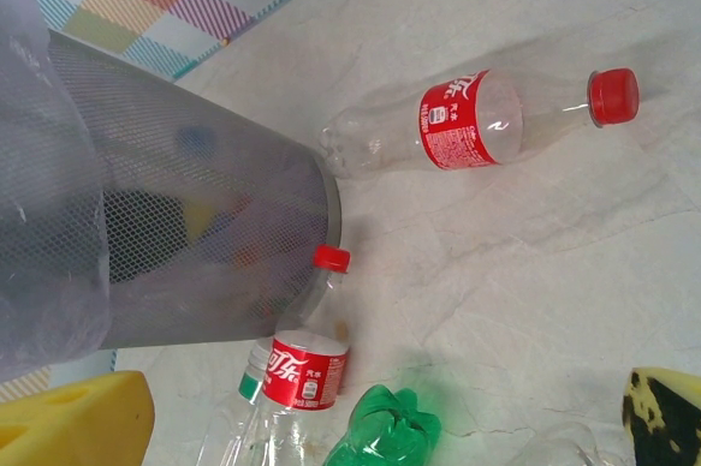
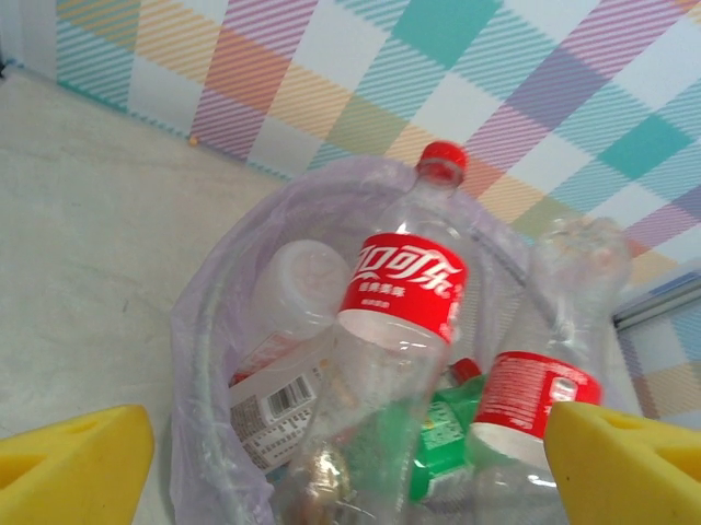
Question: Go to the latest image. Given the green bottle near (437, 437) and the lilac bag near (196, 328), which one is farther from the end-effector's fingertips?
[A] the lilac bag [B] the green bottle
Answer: [B] the green bottle

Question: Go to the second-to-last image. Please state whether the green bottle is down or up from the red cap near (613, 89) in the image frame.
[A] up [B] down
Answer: [B] down

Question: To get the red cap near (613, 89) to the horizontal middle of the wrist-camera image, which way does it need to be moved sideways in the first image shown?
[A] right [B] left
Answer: [B] left

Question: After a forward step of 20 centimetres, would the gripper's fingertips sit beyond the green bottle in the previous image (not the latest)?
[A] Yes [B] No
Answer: [A] Yes

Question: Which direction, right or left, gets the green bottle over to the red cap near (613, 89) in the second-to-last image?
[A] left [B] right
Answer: [B] right

